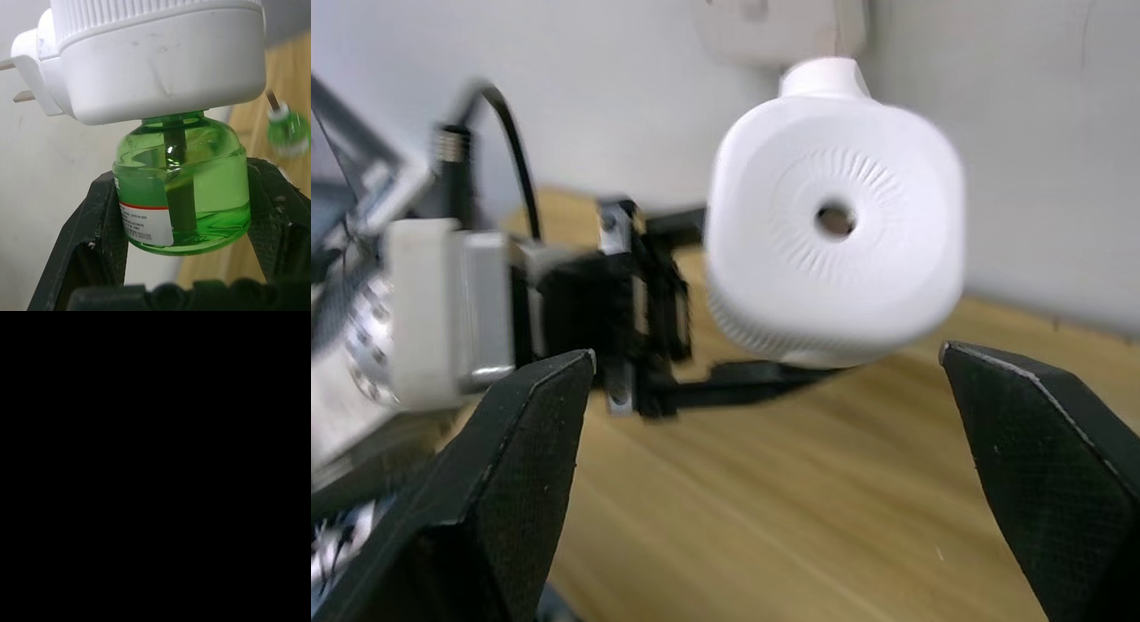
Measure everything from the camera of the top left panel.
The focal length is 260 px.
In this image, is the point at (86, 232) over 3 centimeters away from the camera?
yes
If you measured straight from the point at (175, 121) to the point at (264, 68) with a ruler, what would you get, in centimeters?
2.6 centimeters
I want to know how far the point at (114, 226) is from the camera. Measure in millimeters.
74 millimeters
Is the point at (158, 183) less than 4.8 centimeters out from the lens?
no
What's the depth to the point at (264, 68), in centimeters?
6.5 centimeters
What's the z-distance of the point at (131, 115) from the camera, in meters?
0.062 meters
